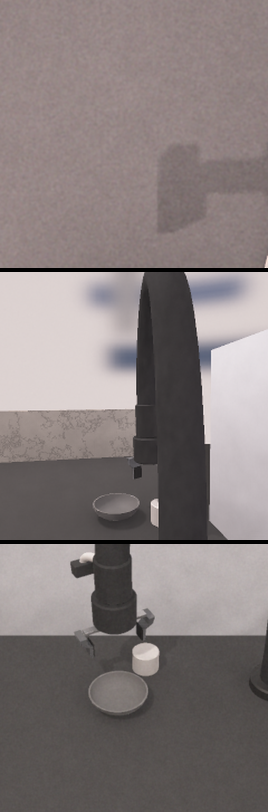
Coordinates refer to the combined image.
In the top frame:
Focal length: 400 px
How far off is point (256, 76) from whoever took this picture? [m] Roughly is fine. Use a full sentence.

Point (256, 76) sits 0.17m from the camera.

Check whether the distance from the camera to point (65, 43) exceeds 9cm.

yep

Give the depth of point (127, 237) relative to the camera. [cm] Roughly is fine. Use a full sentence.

Relative to the camera, point (127, 237) sits at a depth of 19cm.

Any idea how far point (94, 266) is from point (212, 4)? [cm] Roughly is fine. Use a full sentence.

Taking depth into account, point (94, 266) and point (212, 4) are 13cm apart.

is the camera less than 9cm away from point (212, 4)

nope

